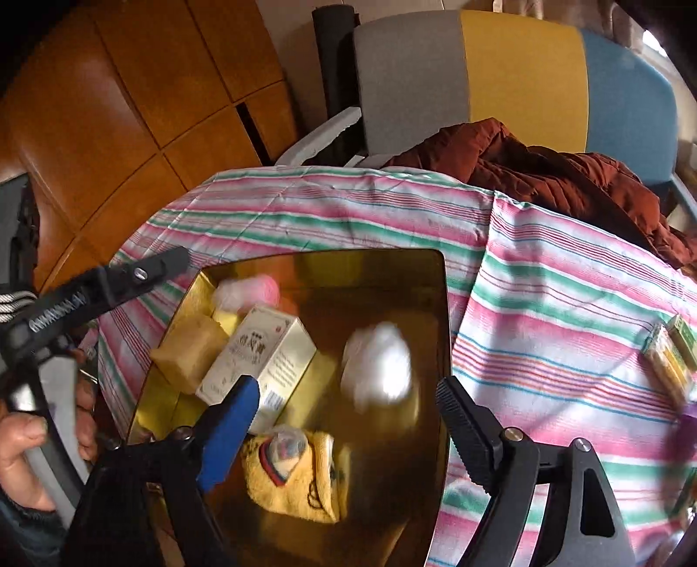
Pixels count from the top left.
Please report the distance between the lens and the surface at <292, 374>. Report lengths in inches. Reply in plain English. From the lens, the surface at <292, 374> is about 8.6 inches away.
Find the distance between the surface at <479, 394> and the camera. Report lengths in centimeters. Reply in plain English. Measured from the camera, the surface at <479, 394> is 18.9 centimeters away.
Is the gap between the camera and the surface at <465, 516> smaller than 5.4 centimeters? no
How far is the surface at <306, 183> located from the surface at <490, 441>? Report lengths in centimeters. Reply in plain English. A straight line from the surface at <306, 183> to the surface at <490, 441> would be 46.5 centimeters long.
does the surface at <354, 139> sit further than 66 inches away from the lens no
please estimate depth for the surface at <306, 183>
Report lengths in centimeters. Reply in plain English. From the lens, the surface at <306, 183> is about 43.7 centimeters away.
